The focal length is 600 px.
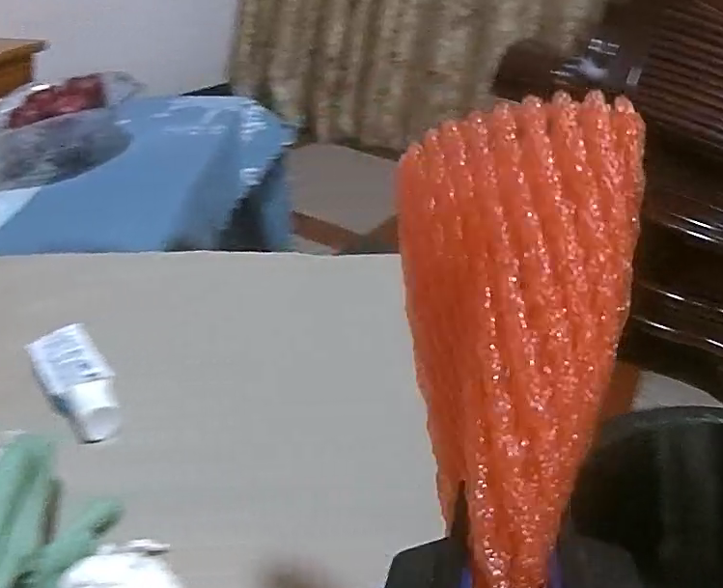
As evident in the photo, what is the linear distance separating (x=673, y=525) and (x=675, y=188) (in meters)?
1.208

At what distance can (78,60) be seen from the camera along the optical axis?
1.807 m

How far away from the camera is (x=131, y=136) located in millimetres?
825

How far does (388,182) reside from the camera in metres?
2.019

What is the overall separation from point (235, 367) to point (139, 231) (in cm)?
25.3

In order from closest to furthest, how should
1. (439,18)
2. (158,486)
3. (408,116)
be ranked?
(158,486), (439,18), (408,116)

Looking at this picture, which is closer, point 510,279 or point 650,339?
point 510,279

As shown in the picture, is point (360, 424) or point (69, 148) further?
point (69, 148)

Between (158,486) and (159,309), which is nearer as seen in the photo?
(158,486)

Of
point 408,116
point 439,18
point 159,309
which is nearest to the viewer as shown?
point 159,309

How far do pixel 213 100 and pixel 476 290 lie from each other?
99.3cm

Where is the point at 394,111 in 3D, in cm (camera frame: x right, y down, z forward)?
(10.3, -69.9, 220.7)

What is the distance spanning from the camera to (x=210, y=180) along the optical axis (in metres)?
0.779

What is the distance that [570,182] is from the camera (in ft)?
0.345

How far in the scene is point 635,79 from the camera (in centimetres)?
150.4

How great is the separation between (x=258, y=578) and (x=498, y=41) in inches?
79.08

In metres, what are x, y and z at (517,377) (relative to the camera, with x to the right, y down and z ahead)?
(0.025, 0.013, 0.093)

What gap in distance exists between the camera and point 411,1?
199.8 cm

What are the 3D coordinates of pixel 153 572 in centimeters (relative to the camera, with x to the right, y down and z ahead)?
(-10.6, 12.6, 24.9)

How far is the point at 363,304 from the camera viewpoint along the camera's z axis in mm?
493

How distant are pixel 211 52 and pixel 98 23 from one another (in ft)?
2.066

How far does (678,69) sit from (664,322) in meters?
0.813

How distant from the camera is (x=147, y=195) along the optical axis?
0.658m
